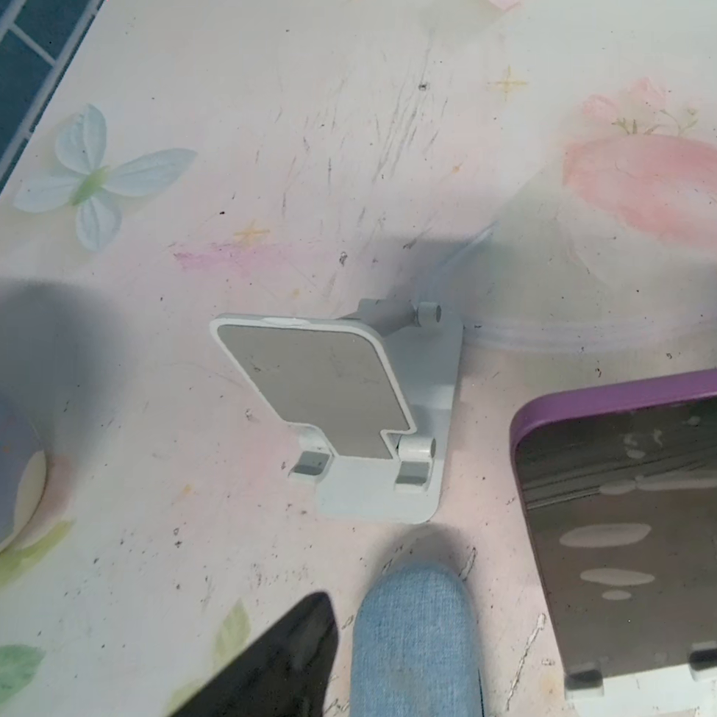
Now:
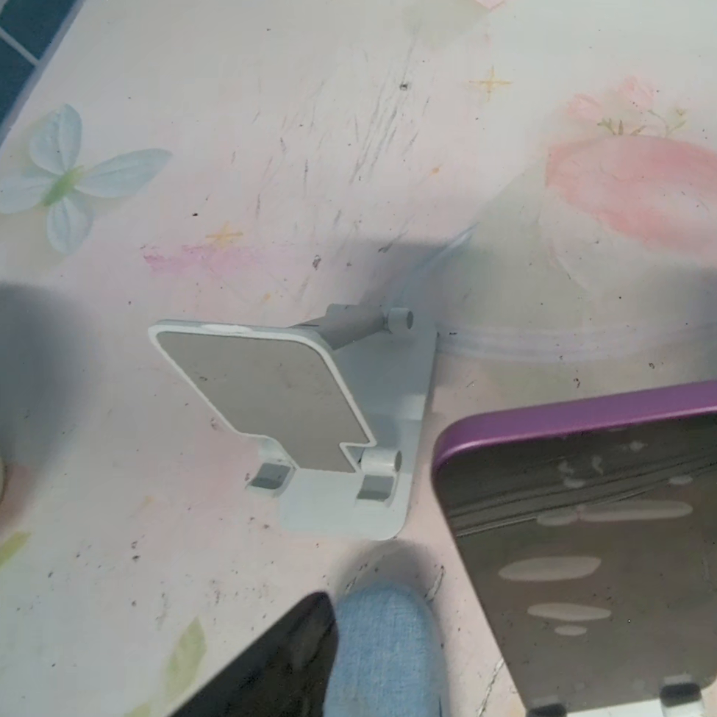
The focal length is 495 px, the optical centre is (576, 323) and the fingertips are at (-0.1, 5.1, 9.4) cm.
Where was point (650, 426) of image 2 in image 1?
[708, 402]
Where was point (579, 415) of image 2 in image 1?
[645, 393]
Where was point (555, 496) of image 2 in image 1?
[617, 470]
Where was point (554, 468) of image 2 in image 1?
[620, 441]
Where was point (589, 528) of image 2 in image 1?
[644, 496]
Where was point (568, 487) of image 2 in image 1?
[631, 459]
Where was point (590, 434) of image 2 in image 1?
[654, 409]
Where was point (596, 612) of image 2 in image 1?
[641, 577]
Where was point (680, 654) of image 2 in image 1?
[710, 620]
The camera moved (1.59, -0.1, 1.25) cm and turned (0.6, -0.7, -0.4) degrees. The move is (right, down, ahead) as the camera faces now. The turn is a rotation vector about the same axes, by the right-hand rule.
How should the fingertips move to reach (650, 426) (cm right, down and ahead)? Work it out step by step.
Same point in image 1: (708, 402)
Lens distortion: small
With the camera's turn undone = (708, 402) rotated by (-0.6, 0.7, 0.4) degrees = (714, 409)
Disparity in x = 714 - 650 = 64 px
Pixels from centre = 714 - 576 = 138 px
Depth = (focal length * move right - pixels from centre * move ahead) / disparity = (495 * 1.59 - 138 * 1.25) / 64 = (787.05 - 172.5) / 64 = 614.55 / 64 = 9.6 cm
Right of the camera ≈ 1.4 cm
Down from the camera ≈ 1.8 cm
From the fingertips = (right, down, depth) - fingertips = (1.4, 1.8, 9.6) - (-0.1, 5.1, 9.4) = (1.5, -3.3, 0.2) cm
Between the fingers? no
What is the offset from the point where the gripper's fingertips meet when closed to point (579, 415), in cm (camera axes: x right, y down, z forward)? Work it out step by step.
Same point in image 1: (645, 393)
Lens distortion: small
With the camera's turn undone = (645, 393) rotated by (-0.6, 0.7, 0.4) degrees = (651, 399)
Disparity in x = 651 - 579 = 72 px
Pixels from centre = 651 - 576 = 75 px
Depth = (focal length * move right - pixels from centre * move ahead) / disparity = (495 * 1.59 - 75 * 1.25) / 72 = (787.05 - 93.75) / 72 = 693.3 / 72 = 9.6 cm
Right of the camera = (x - centre x) * depth / focal length = (579 - 576) * 9.6 / 495 = 0.1 cm
Down from the camera = (y - centre y) * depth / focal length = (415 - 323) * 9.6 / 495 = 1.8 cm
From the fingertips = (right, down, depth) - fingertips = (0.1, 1.8, 9.6) - (-0.1, 5.1, 9.4) = (0.2, -3.3, 0.2) cm
Between the fingers? no
